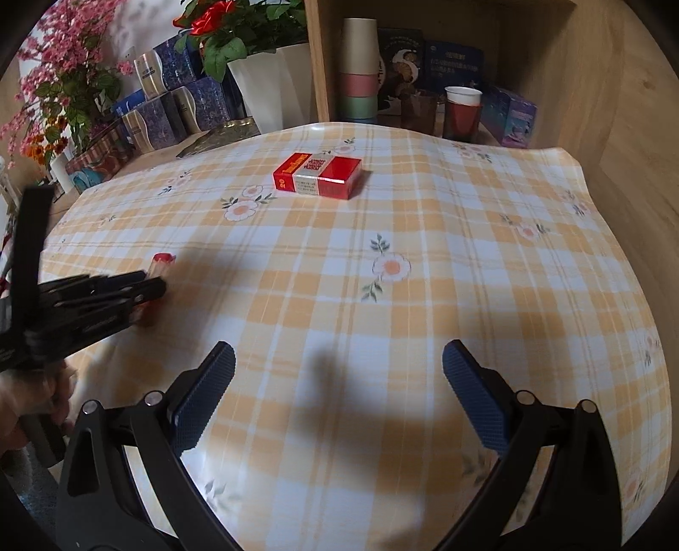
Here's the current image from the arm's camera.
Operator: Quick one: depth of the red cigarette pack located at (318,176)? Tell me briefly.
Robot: The depth is 10.3 in.
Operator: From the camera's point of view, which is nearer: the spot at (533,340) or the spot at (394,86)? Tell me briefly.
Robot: The spot at (533,340) is closer.
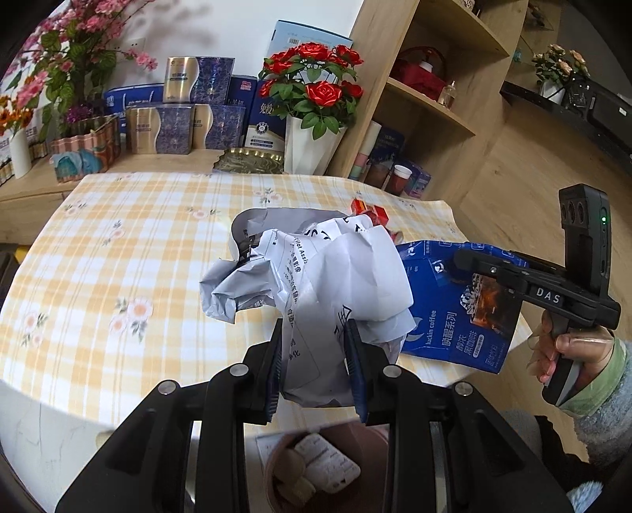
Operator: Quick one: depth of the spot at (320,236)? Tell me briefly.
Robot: The depth is 4.4 in.
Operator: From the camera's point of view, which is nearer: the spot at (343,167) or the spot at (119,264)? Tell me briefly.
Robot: The spot at (119,264) is closer.
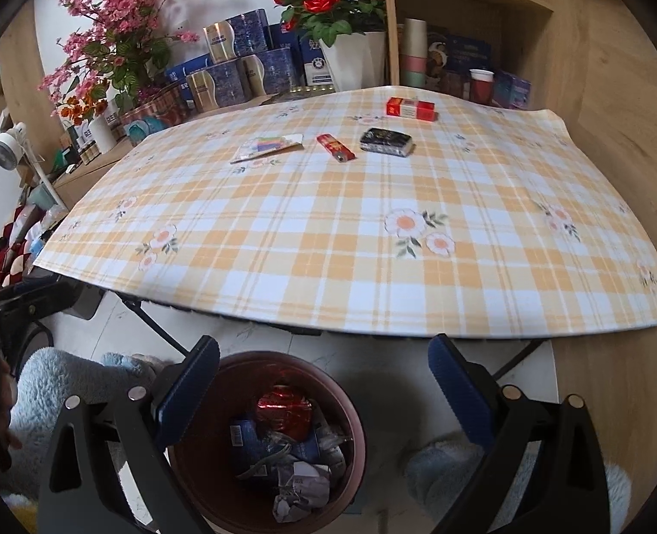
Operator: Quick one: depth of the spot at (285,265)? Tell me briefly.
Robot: The depth is 8.6 in.
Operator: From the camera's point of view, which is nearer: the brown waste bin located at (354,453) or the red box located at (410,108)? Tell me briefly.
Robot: The brown waste bin is closer.
